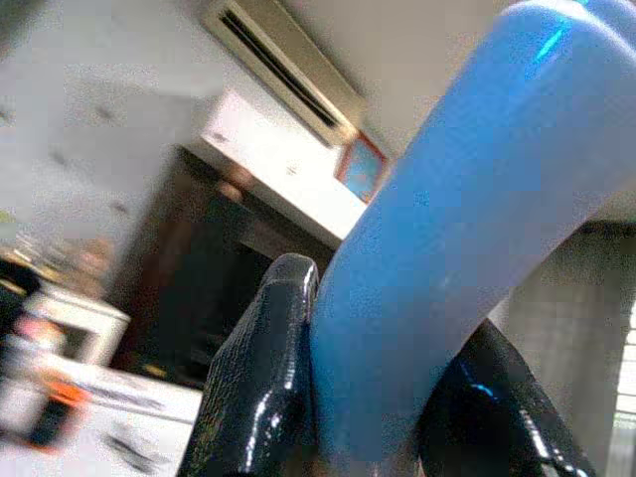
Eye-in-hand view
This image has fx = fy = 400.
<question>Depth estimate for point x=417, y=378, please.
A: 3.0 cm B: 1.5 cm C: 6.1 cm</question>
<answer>C</answer>
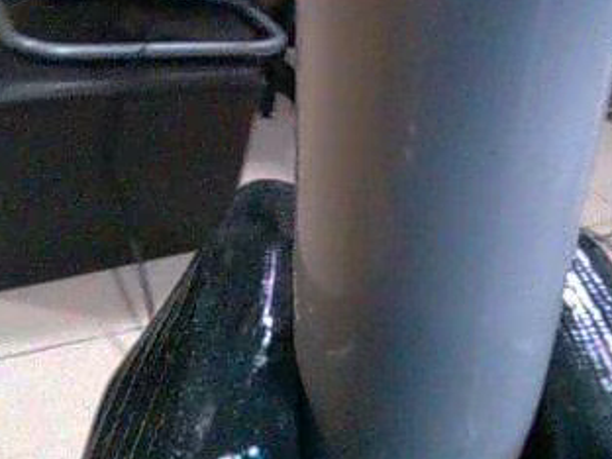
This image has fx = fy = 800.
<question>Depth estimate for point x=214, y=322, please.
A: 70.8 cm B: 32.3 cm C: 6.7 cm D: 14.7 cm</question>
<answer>C</answer>
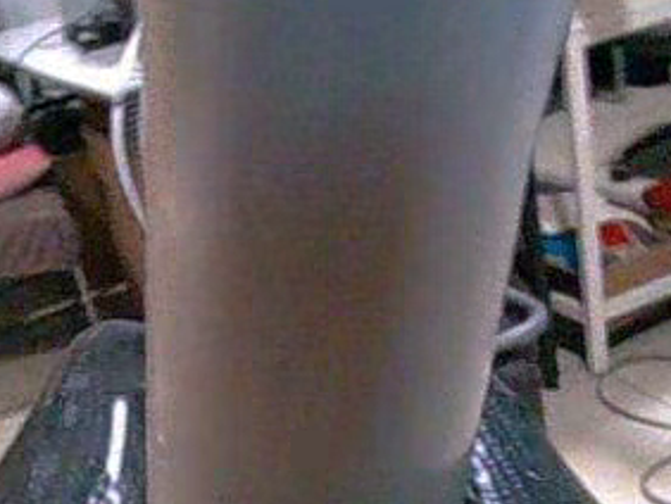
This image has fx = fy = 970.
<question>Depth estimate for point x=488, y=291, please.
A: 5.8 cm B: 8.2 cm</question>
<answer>A</answer>
